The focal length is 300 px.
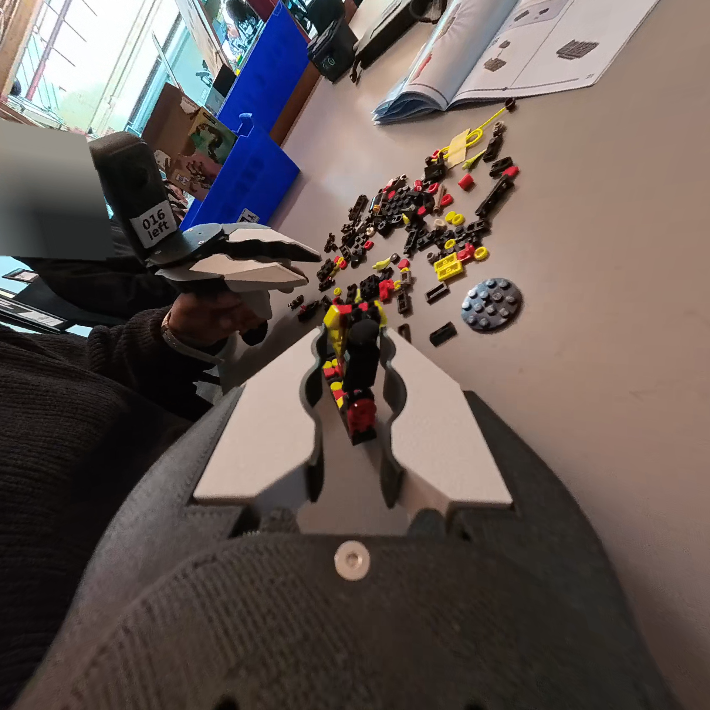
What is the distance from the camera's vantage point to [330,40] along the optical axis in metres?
0.510

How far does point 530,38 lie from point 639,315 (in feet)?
0.796

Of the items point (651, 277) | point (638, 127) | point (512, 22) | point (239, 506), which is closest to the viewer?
point (239, 506)

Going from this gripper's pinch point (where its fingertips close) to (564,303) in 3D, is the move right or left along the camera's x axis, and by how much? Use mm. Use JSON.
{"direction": "right", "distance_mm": 100}

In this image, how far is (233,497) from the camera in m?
0.063

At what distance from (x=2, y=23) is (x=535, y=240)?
670.9 centimetres

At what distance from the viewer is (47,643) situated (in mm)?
158

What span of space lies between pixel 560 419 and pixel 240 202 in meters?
0.568

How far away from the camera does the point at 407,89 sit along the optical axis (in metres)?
0.281

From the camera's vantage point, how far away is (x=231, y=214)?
0.525m

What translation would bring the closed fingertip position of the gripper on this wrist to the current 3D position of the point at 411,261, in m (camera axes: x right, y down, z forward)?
(0.044, -0.059, 0.079)

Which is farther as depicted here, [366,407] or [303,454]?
[366,407]

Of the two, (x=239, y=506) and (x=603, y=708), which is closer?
(x=603, y=708)

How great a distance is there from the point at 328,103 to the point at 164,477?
0.699m

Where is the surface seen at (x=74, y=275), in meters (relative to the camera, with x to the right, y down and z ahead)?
(-0.890, -0.252, 0.945)

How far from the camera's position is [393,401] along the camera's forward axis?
0.106 metres

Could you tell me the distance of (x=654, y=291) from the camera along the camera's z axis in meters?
0.120

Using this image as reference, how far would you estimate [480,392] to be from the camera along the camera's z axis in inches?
6.14

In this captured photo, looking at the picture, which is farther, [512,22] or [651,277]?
[512,22]

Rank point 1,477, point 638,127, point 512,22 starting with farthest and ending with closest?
point 512,22 → point 1,477 → point 638,127

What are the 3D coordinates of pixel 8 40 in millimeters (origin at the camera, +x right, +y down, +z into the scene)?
(-4217, -3826, 3623)

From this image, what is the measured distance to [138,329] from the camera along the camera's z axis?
36.6 cm

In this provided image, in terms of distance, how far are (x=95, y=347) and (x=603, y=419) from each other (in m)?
0.504

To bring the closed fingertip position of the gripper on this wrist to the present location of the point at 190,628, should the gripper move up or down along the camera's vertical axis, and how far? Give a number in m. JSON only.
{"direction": "down", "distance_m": 0.054}

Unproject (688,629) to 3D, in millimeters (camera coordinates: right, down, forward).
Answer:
(97, 80, 86)

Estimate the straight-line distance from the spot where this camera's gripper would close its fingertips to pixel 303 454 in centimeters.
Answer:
9.0

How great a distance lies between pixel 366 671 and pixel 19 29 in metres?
6.777
